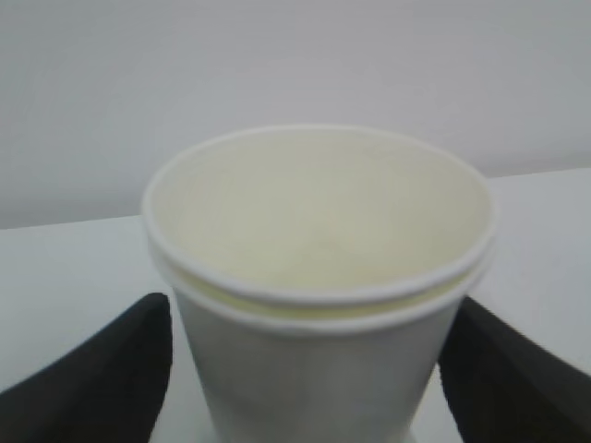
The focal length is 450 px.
more distant of the point at x=107, y=376 / the point at x=51, y=150: the point at x=51, y=150
the point at x=556, y=31 depth estimate: 24.7cm
the point at x=560, y=98 z-depth: 27.2cm
range the point at x=51, y=150 to the point at x=556, y=31: 26.8cm
the point at x=302, y=20 depth: 21.4cm
the point at x=98, y=268 to the point at x=560, y=98 straight line: 26.9cm
the point at x=98, y=268 depth: 18.8cm
lens-to-point at x=9, y=116 distance: 20.8cm
